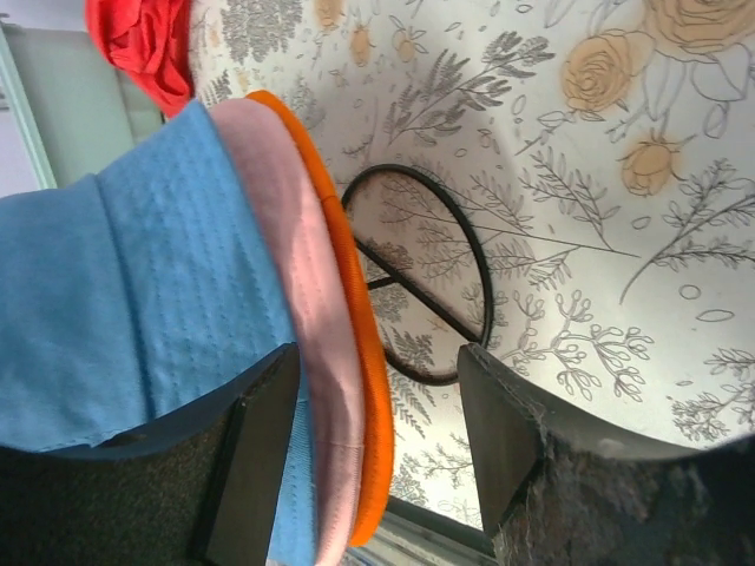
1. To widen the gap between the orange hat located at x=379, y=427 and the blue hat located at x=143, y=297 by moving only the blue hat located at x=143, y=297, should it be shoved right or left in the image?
left
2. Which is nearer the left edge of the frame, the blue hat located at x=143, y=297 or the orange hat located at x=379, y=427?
the blue hat
